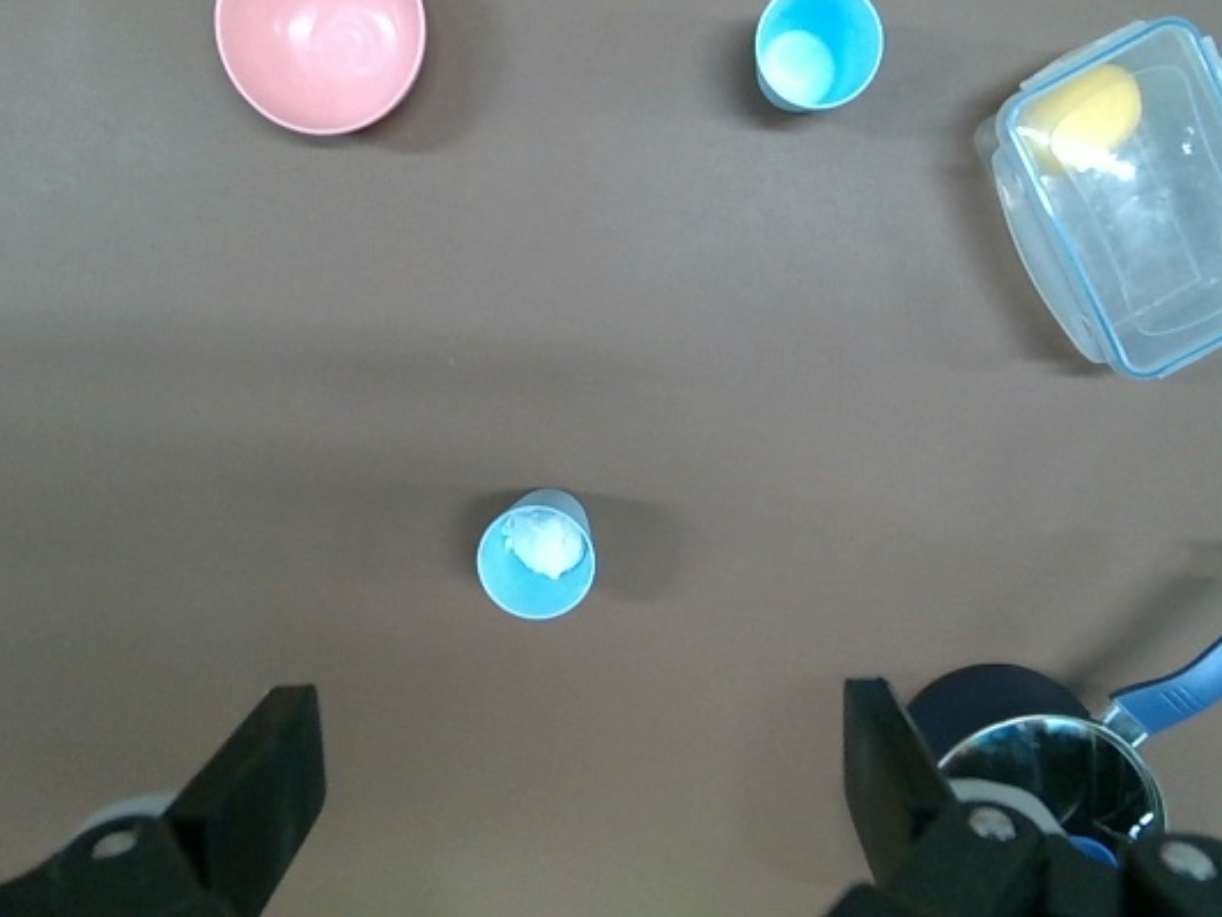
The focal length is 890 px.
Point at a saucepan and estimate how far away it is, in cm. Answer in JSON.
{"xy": [1039, 757], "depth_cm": 59.5}
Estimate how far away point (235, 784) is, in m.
0.12
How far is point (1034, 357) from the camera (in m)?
0.63
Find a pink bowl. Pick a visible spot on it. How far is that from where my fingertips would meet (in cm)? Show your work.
Where the fingertips would meet: at (585, 692), depth ≈ 16.4 cm
Pink bowl: at (320, 21), depth ≈ 59.3 cm
Ahead = object depth − fingertip depth = 59.3 − 16.4 = 42.9 cm
Right of the fingertips ≈ -20.7 cm
Down from the fingertips ≈ -29.3 cm
Distance = √(ahead² + right² + down²) = √(42.9² + (-20.7)² + (-29.3)²) = 55.9 cm
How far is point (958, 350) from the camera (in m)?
0.63
